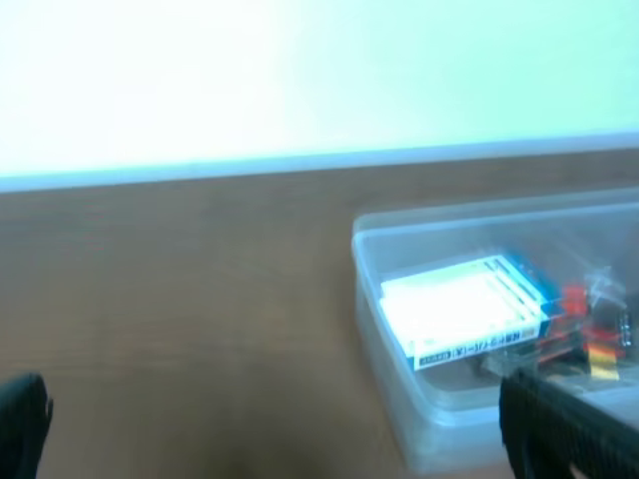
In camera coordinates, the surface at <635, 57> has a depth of 24.8 in.
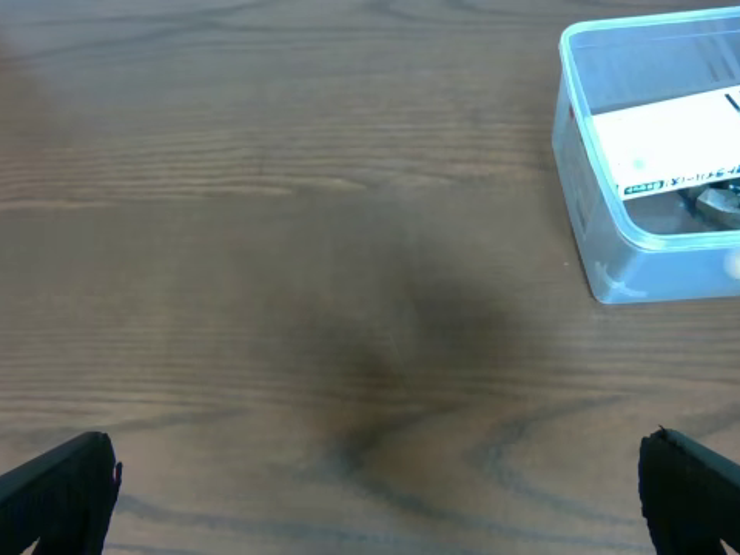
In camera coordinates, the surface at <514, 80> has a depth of 18.1 in.
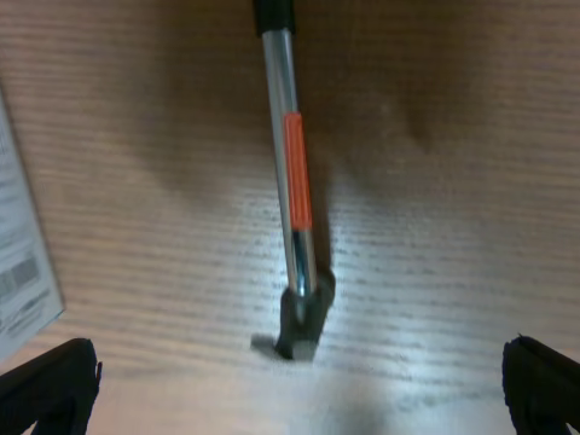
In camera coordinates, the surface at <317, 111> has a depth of 5.5 in.
